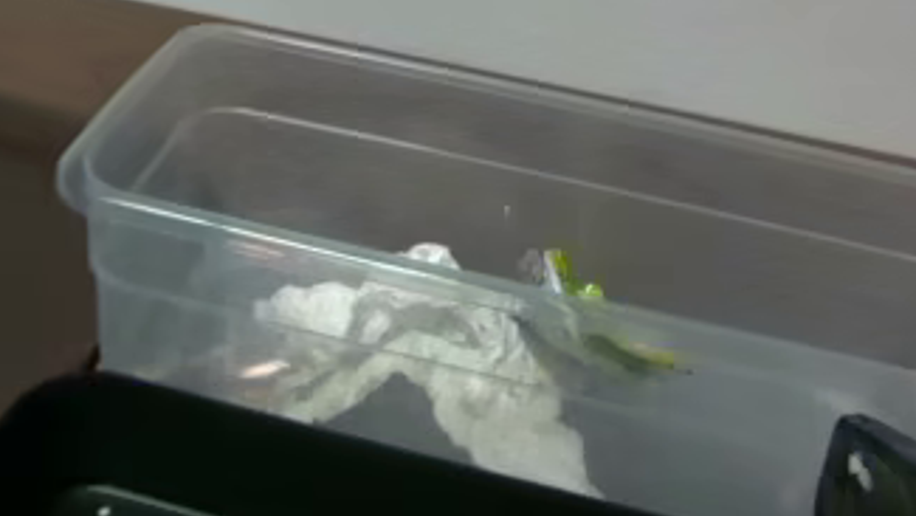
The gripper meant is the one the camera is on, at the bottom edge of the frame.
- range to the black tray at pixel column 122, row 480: 282 mm
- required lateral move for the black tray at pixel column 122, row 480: Left
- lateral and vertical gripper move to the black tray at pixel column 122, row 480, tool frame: Left by 71 mm, then down by 134 mm
